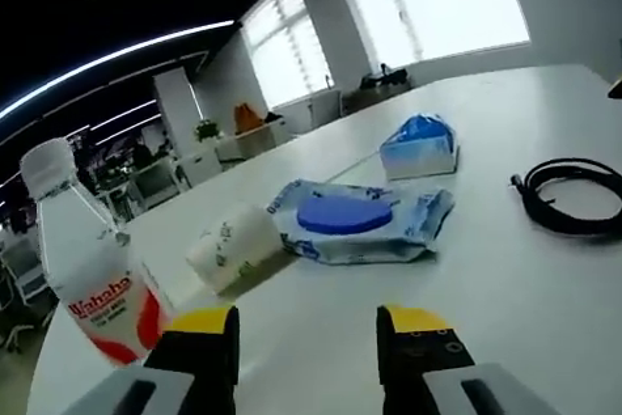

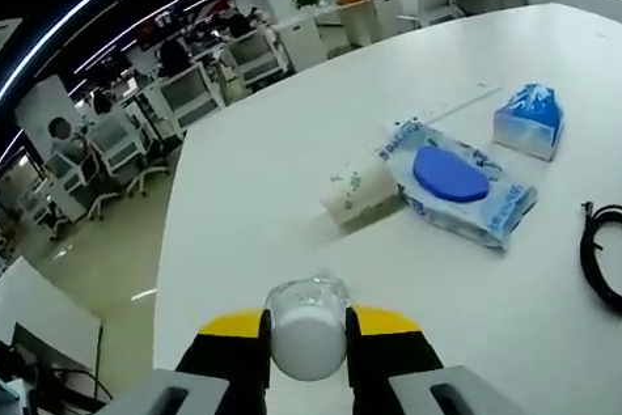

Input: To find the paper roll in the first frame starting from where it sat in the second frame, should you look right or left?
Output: left
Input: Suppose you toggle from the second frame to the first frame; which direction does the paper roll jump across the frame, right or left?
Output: left
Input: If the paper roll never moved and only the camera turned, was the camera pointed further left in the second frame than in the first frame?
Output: yes
